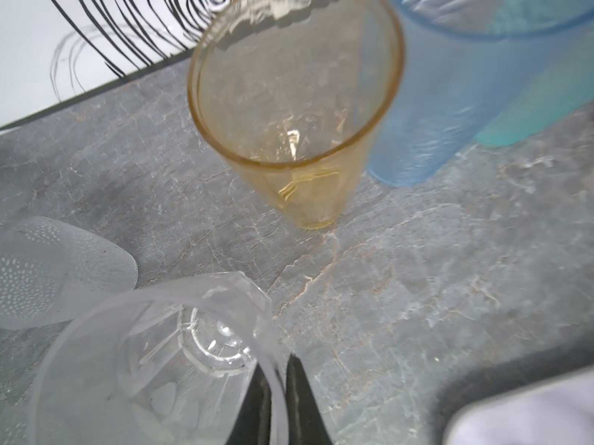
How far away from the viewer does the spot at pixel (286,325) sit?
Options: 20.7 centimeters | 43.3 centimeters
20.7 centimeters
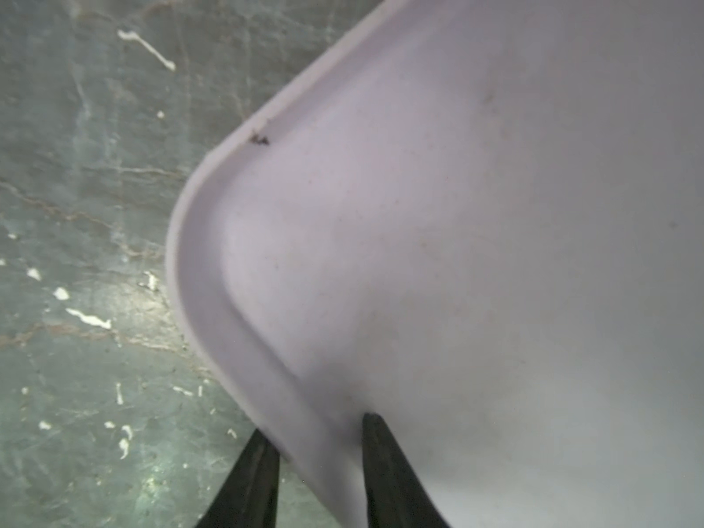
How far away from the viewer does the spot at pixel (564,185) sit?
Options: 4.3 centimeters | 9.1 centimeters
9.1 centimeters
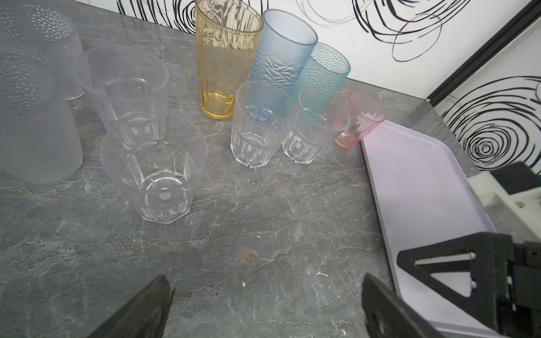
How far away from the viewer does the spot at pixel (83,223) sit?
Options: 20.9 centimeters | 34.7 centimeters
20.9 centimeters
